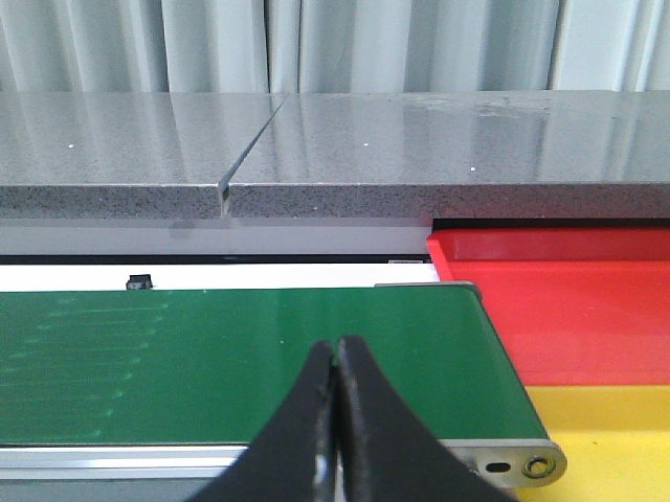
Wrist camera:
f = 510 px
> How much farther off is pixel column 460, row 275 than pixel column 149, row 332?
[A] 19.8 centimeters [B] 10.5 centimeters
[A] 19.8 centimeters
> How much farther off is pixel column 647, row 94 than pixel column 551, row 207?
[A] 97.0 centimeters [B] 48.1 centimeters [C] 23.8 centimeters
[B] 48.1 centimeters
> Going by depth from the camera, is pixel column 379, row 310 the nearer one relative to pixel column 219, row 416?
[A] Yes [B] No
[B] No
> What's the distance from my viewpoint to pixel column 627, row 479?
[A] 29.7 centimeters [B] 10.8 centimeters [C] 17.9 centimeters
[A] 29.7 centimeters
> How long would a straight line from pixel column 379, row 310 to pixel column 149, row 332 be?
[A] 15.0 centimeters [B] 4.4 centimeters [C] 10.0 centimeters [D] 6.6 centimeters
[A] 15.0 centimeters
